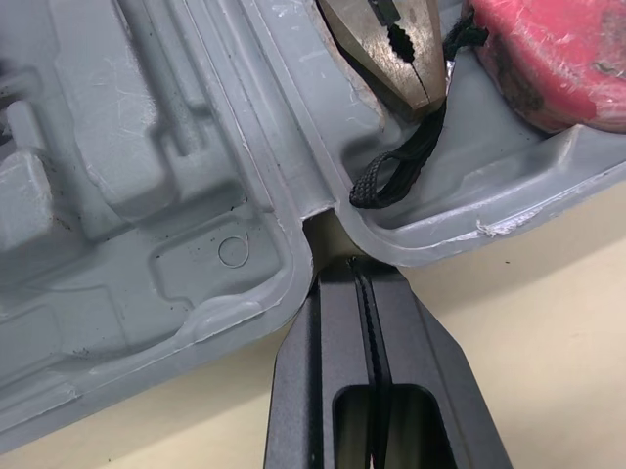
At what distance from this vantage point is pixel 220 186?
9.6 centimetres

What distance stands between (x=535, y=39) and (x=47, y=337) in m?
0.136

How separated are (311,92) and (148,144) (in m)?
0.041

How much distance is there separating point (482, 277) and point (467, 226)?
2.8 cm

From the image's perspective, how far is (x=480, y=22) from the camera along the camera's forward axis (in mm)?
91

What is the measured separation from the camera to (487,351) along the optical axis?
97mm

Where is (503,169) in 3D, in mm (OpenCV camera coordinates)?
(45, -15, 91)

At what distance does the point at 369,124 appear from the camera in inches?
3.37

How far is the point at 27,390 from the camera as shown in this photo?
0.087 m

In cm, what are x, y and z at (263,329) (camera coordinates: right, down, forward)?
(-1.0, 2.0, 7.9)

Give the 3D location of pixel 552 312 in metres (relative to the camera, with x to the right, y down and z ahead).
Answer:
(0.061, 0.020, 0.098)

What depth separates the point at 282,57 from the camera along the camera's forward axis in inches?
3.54

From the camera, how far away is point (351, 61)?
93 mm

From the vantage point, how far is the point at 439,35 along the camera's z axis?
3.55 inches

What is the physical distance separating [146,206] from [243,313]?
0.038 metres

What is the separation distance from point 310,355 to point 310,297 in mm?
16

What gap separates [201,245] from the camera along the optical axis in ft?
0.331

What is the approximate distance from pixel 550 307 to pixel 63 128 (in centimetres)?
13.5
